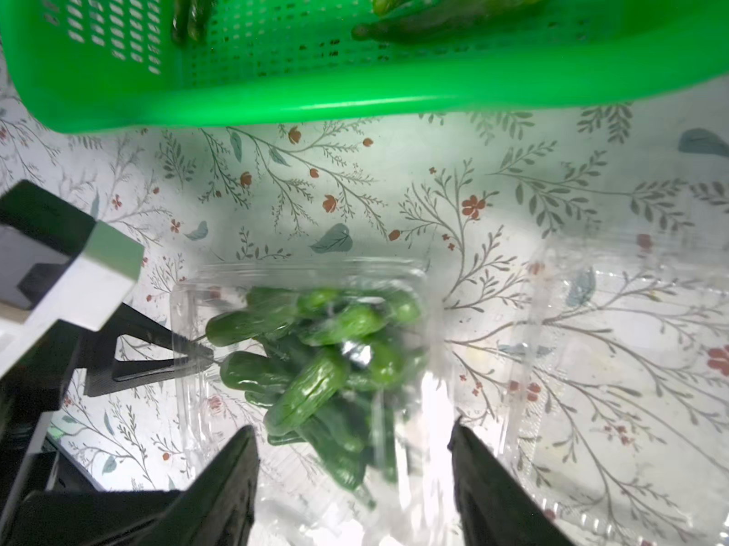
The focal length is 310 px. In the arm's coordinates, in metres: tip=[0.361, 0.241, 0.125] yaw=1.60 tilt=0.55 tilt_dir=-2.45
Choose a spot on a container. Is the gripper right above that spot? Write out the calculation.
Container: at (308, 512)
Going straight down, the gripper lands at: (422, 344)
Error right in the image ≈ -0.088 m
Error up in the image ≈ -0.137 m
Image right, in the arm's axes = (cos(yaw), sin(yaw)) = (cos(1.60), sin(1.60)) = (-0.029, 1.000)
Image up, in the arm's axes = (-sin(yaw), cos(yaw)) = (-1.000, -0.029)
Move = error right * image right + error up * image up = -0.088 * (-0.029, 1.000) + (-0.137) * (-1.000, -0.029) = (0.140, -0.084) m
Goal = tip + move = (0.361, 0.241) + (0.140, -0.084) = (0.501, 0.157) m
Length of the move = sqrt(0.140^2 + (-0.084)^2) = 0.163 m
Lined up (within 0.02 m)? 0.163 >= 0.02, so no
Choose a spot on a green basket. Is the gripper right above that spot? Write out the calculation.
Green basket: at (98, 67)
Going straight down, the gripper lands at: (422, 344)
Error right in the image ≈ -0.206 m
Error up in the image ≈ 0.172 m
Image right, in the arm's axes = (cos(yaw), sin(yaw)) = (cos(1.60), sin(1.60)) = (-0.029, 1.000)
Image up, in the arm's axes = (-sin(yaw), cos(yaw)) = (-1.000, -0.029)
Move = error right * image right + error up * image up = -0.206 * (-0.029, 1.000) + 0.172 * (-1.000, -0.029) = (-0.166, -0.211) m
Goal = tip + move = (0.361, 0.241) + (-0.166, -0.211) = (0.195, 0.030) m
Length of the move = sqrt((-0.166)^2 + (-0.211)^2) = 0.268 m
Lined up (within 0.02 m)? 0.268 >= 0.02, so no
